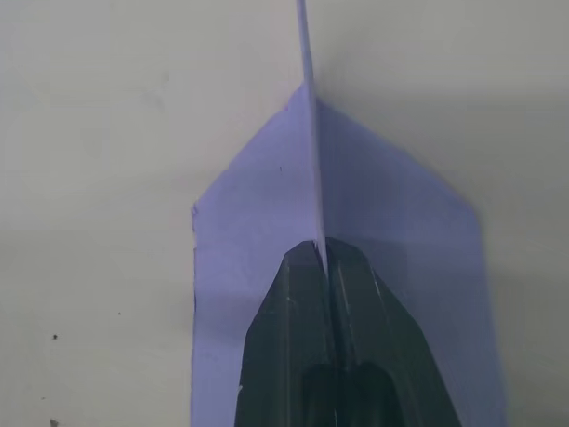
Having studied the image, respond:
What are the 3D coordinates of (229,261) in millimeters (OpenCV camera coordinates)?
(-18, 15, 116)

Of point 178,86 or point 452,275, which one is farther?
point 178,86

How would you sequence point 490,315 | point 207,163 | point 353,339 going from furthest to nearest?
point 207,163 → point 490,315 → point 353,339

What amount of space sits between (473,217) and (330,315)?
0.063 meters

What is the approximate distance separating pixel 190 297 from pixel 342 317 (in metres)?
0.070

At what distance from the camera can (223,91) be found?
132 mm

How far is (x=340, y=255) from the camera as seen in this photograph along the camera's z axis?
0.079 meters

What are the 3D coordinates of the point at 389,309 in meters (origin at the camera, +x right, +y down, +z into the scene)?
(0.019, 0.018, 0.067)

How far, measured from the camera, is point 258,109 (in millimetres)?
126

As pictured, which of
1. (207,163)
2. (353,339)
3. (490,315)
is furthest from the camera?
(207,163)

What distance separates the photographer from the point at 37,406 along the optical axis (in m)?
0.128

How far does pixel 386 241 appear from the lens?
10.5cm

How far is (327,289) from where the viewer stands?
2.87 inches

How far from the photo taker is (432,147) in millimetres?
113

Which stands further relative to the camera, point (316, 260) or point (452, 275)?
point (452, 275)

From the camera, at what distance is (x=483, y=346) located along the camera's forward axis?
96 millimetres

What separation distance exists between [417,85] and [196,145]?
0.256 feet

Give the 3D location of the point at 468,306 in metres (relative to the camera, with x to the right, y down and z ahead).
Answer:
(0.051, 0.026, 0.099)

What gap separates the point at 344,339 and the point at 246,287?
0.180ft

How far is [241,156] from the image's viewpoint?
0.403ft

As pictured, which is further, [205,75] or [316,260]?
[205,75]

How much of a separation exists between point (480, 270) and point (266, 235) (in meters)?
0.062

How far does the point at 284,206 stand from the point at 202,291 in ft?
0.127
